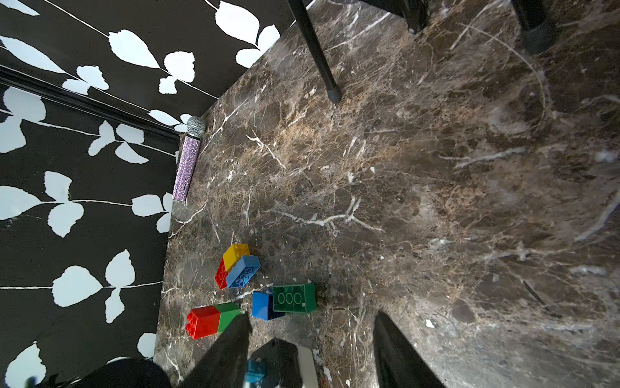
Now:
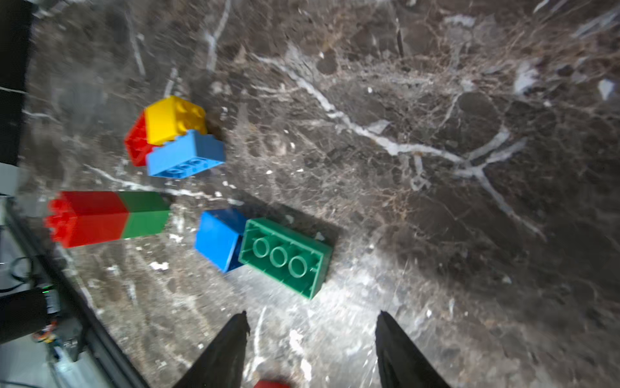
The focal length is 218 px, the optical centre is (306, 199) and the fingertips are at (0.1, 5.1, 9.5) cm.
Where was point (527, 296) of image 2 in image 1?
[392, 260]
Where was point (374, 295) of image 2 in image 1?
[340, 299]
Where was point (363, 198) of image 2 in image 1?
[319, 251]
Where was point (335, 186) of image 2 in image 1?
[307, 251]
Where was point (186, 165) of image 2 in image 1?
[243, 274]
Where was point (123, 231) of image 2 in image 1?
[218, 324]
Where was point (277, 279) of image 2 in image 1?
[291, 311]
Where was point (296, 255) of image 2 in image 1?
[296, 292]
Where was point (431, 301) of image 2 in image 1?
[362, 286]
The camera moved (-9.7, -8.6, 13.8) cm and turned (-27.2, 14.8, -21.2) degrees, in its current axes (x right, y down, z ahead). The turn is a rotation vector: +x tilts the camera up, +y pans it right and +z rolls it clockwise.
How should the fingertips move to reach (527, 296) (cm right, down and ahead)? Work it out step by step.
Same point in image 1: (392, 260)
Lens distortion: small
Without the rotation = (392, 260) rotated by (27.2, -14.8, 21.2) degrees = (323, 170)
Parallax in x = 323 − 527 = -204 px
Pixels from centre = 323 − 306 = 17 px
Depth = (focal length × move right − pixels from centre × move ahead) ÷ parallax = (218 × (-9.7) − 17 × 13.8) ÷ (-204) = (-2114.6 − 234.6) ÷ (-204) = -2349.2 ÷ (-204) = 11.5 cm
Right of the camera ≈ 11.7 cm
Down from the camera ≈ 4.8 cm
From the fingertips = (right, down, depth) − fingertips = (11.7, 4.8, 11.5) − (0.1, 5.1, 9.5) = (11.6, -0.3, 2.0) cm
Between the fingers? no
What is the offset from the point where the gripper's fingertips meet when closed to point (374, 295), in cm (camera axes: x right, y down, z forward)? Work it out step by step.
Same point in image 1: (340, 299)
Lens distortion: small
Without the rotation = (340, 299) rotated by (27.2, -14.8, 21.2) degrees = (266, 186)
Parallax in y = 186 − 295 = -109 px
Pixels from centre = 186 − 199 = -13 px
Depth = (focal length × move down − pixels from centre × move ahead) ÷ parallax = (218 × (-8.6) − (-13) × 13.8) ÷ (-109) = (-1874.8 − (-179.4)) ÷ (-109) = -1695.4 ÷ (-109) = 15.6 cm
Right of the camera ≈ 4.8 cm
Down from the camera ≈ 6.4 cm
From the fingertips = (right, down, depth) − fingertips = (4.8, 6.4, 15.6) − (0.1, 5.1, 9.5) = (4.7, 1.3, 6.1) cm
Between the fingers? no
